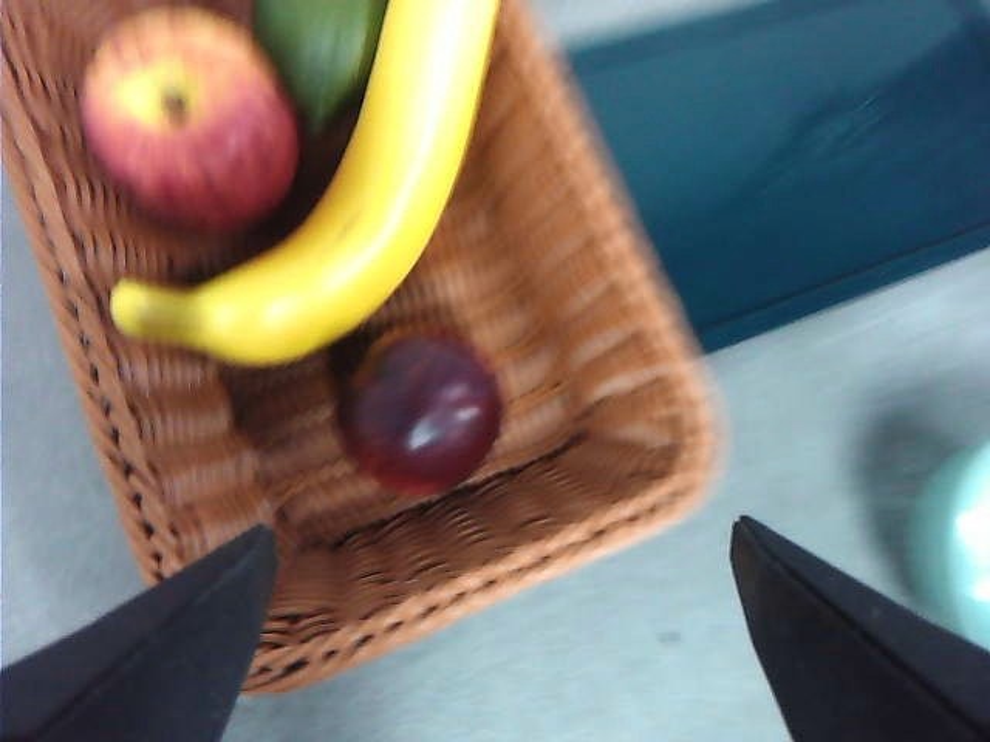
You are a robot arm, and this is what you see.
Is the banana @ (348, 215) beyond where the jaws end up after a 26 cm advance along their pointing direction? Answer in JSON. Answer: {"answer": false}
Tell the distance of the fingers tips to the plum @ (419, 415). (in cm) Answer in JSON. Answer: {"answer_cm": 11.0}
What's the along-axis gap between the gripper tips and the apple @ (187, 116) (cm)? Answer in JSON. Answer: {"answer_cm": 14.3}
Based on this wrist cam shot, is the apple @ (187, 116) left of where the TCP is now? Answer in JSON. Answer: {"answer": true}
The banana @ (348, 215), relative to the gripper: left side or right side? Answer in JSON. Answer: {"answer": "left"}
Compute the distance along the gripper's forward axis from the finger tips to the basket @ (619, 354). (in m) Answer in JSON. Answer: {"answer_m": 0.151}
